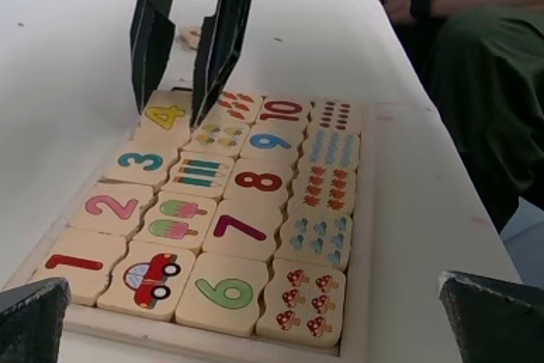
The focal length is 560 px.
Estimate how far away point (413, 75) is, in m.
0.367
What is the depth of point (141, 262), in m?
0.214
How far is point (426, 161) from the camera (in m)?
0.282
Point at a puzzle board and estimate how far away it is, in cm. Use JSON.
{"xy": [218, 244], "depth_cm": 22.2}
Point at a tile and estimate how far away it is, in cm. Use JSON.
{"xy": [221, 298], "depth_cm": 19.9}
